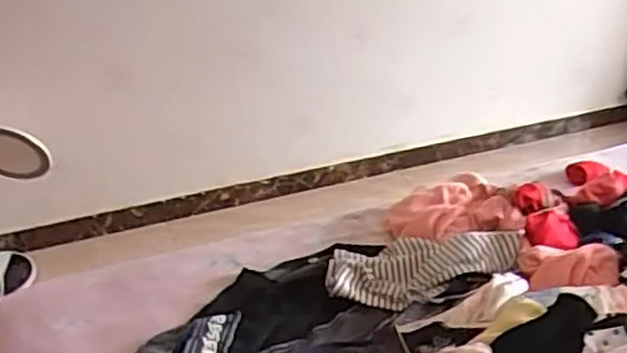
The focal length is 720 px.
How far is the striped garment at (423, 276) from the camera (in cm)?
127.1
